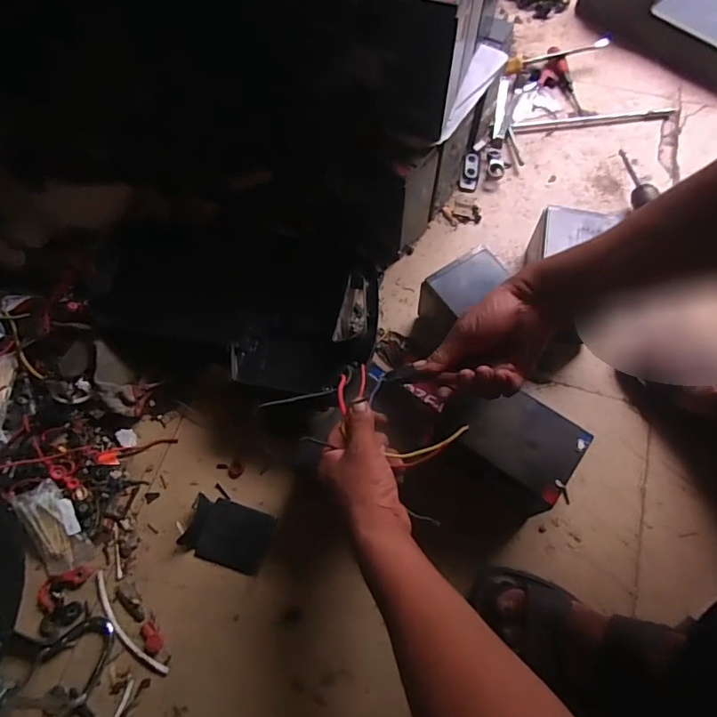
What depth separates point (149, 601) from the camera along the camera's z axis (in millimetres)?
586

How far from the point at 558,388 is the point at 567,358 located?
4.9 cm

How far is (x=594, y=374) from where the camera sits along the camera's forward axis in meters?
0.686

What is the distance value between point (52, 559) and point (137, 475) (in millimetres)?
130

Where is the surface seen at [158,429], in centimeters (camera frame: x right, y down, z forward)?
(-26.8, 9.5, 66.7)

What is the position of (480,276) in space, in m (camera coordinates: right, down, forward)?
(0.156, -0.105, 0.636)

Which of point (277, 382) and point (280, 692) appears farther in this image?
point (277, 382)

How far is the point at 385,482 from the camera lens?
0.446 meters

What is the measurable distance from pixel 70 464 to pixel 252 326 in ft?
0.944

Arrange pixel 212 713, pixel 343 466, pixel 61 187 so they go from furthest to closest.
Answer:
1. pixel 61 187
2. pixel 212 713
3. pixel 343 466

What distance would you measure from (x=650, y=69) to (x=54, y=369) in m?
1.112

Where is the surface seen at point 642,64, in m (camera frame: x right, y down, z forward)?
(0.521, -0.539, 0.912)

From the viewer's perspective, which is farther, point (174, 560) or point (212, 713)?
point (174, 560)

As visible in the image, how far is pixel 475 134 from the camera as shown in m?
0.829

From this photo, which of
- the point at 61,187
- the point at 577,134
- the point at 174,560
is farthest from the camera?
the point at 577,134

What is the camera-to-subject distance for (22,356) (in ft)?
2.184

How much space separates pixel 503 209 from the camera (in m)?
0.791

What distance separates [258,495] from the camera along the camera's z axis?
62.8 cm

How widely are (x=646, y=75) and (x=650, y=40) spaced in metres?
0.072

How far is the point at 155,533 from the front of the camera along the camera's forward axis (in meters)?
0.615

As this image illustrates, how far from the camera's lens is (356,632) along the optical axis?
0.572 metres

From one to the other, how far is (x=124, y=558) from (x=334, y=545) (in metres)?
0.257
